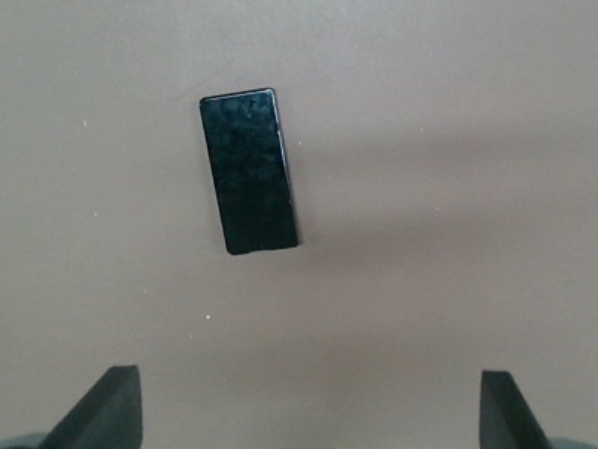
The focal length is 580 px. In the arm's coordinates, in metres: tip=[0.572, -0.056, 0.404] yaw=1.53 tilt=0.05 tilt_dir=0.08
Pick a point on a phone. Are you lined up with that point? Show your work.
Phone: at (239, 120)
Going straight down, the gripper lands at: (336, 164)
Gap right in the image ≈ -0.091 m
Gap up in the image ≈ 0.045 m
Image right, in the arm's axes = (cos(yaw), sin(yaw)) = (cos(1.53), sin(1.53)) = (0.041, 0.999)
Image up, in the arm's axes = (-sin(yaw), cos(yaw)) = (-0.999, 0.041)
Move = gap right · image right + gap up · image up = -0.091 · (0.041, 0.999) + 0.045 · (-0.999, 0.041) = (-0.049, -0.089) m
Target = tip + move = (0.572, -0.056) + (-0.049, -0.089) = (0.523, -0.145) m
Distance to move = √((-0.049)² + (-0.089)²) = 0.102 m
Lined up (within 0.02 m)? 0.102 ≥ 0.02, so no
